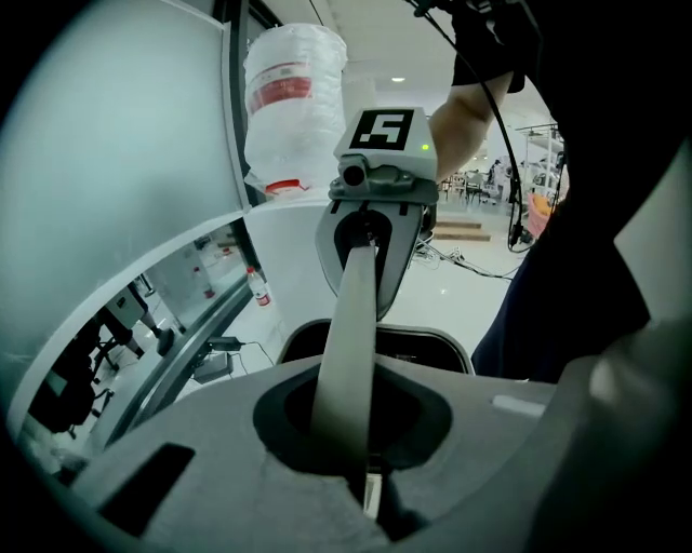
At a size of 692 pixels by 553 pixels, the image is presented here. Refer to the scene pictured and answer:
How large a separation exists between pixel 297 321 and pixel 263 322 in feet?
0.705

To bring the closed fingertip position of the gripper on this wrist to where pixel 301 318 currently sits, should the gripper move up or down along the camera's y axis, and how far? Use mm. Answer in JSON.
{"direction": "down", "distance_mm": 100}

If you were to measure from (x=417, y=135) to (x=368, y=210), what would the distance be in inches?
3.12

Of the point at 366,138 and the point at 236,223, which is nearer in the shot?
the point at 366,138

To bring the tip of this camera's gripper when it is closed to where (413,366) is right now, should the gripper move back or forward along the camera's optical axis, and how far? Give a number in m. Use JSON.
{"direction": "back", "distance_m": 0.033}

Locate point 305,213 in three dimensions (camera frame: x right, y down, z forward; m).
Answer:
(-0.089, -0.131, 0.335)

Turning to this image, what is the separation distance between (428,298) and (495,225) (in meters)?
2.736

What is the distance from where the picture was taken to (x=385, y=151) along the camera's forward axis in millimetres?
116

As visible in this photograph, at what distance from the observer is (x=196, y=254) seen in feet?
2.317

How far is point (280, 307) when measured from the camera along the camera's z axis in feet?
1.790

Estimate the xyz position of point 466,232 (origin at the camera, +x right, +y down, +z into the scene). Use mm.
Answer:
(1909, -656, 2217)

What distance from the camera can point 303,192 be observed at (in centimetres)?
37.9

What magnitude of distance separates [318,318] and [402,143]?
0.497 m

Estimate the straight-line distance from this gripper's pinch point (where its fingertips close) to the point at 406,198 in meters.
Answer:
0.129

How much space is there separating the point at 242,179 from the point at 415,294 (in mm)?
1445

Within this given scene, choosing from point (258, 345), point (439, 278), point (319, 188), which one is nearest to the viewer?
point (319, 188)

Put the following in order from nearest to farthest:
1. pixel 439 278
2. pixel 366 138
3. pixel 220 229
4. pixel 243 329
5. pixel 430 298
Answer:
pixel 366 138
pixel 243 329
pixel 220 229
pixel 430 298
pixel 439 278

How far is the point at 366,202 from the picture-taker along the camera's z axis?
5.78 inches

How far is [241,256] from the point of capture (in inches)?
37.28

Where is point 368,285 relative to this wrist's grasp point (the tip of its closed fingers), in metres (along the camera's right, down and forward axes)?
(0.007, -0.045, 0.004)

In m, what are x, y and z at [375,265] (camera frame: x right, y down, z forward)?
(0.022, -0.006, 0.119)

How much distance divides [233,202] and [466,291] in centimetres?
182.0

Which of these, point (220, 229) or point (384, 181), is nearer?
point (384, 181)

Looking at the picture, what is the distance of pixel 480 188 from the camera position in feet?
11.593

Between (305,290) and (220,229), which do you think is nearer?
(305,290)

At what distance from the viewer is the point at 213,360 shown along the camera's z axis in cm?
43.4

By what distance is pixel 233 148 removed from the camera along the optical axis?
612 mm
